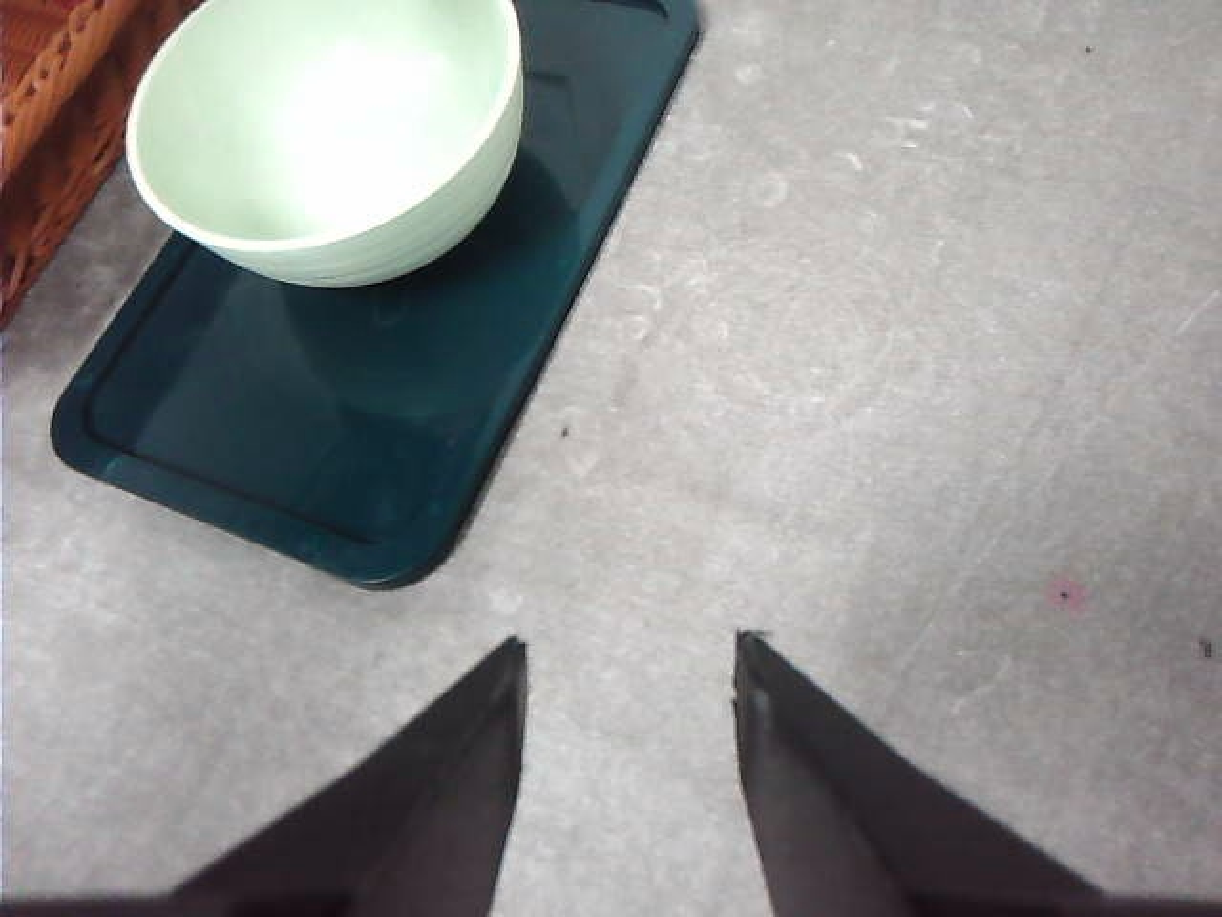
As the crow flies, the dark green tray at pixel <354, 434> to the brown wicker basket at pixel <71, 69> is 16.4 centimetres.
